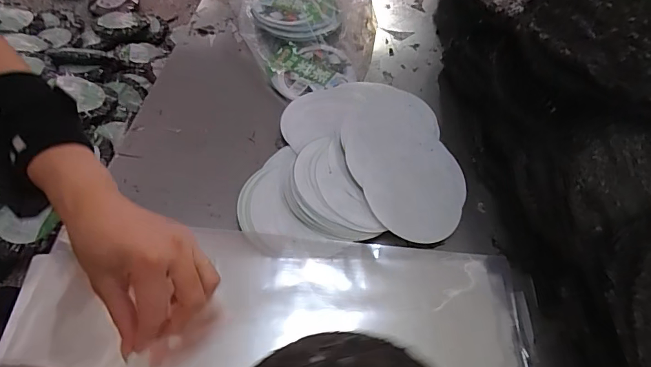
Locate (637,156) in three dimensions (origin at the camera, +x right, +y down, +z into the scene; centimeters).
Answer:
(27.5, -2.4, 36.6)

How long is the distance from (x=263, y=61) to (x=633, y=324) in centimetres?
51.3

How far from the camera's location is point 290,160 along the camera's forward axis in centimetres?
48.1

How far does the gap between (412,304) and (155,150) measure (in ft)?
1.148

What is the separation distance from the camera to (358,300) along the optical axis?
1.335 ft

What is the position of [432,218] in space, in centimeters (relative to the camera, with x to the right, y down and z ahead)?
(11.9, 3.9, 46.4)

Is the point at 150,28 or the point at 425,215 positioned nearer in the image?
the point at 425,215

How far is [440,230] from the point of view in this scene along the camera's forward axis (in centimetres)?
46.1

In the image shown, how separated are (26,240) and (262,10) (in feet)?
2.955

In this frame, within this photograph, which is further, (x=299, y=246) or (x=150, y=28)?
(x=150, y=28)

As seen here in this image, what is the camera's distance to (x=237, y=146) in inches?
20.58

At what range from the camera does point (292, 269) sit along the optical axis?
413 millimetres

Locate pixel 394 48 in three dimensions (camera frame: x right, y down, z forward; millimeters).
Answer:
(108, -210, 646)

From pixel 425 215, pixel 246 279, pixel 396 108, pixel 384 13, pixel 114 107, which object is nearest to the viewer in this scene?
pixel 246 279

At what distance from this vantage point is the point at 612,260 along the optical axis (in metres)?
0.337

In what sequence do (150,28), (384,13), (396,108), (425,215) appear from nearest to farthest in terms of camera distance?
(425,215)
(396,108)
(384,13)
(150,28)

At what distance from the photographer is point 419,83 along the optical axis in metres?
0.595

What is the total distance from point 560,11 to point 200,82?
44.6cm

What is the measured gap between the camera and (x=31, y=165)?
1.066ft

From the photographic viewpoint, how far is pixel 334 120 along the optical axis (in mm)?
523

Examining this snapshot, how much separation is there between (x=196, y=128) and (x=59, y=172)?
22.3cm

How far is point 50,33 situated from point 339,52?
1.440 metres
